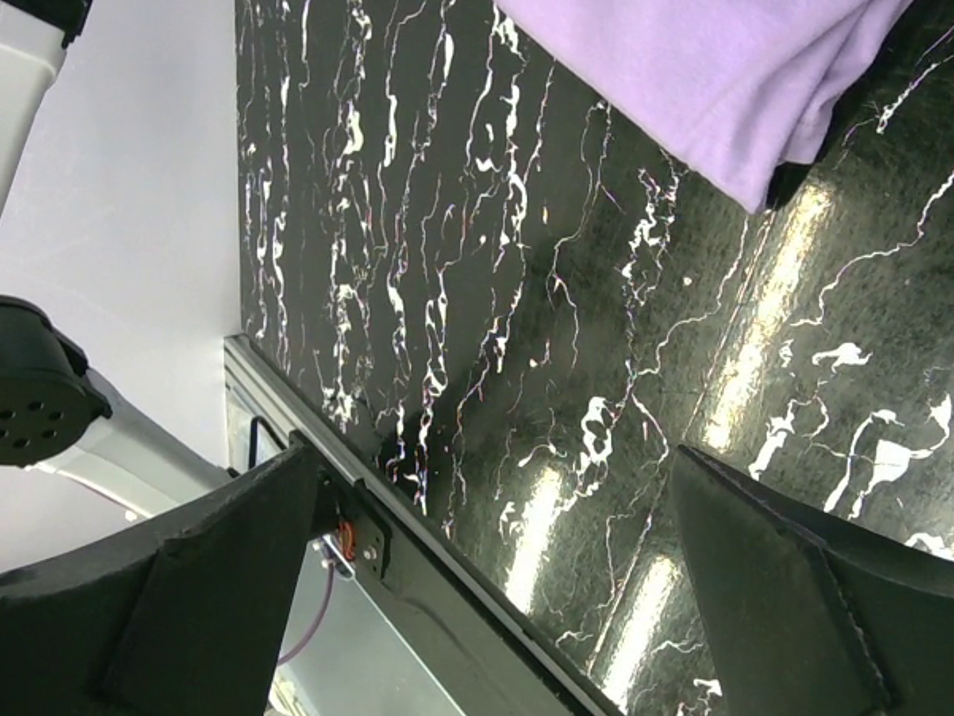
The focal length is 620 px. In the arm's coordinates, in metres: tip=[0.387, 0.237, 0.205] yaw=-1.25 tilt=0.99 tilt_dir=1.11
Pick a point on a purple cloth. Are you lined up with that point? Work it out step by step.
Purple cloth: pixel (734, 75)
Spot straight below the gripper: (810, 344)
Error right in the picture ≈ -0.030 m
Error up in the picture ≈ 0.112 m
Picture right, in the arm's axes = (cos(yaw), sin(yaw)) = (cos(-1.25), sin(-1.25)) = (0.315, -0.949)
Picture up, in the arm's axes = (-sin(yaw), cos(yaw)) = (0.949, 0.315)
Move = error right × picture right + error up × picture up = -0.030 × (0.315, -0.949) + 0.112 × (0.949, 0.315) = (0.097, 0.064) m
New position = tip + move = (0.387, 0.237) + (0.097, 0.064) = (0.484, 0.301) m
Distance to move = √(0.097² + 0.064²) = 0.116 m
Lined up (within 0.02 m)? 0.116 ≥ 0.02, so no
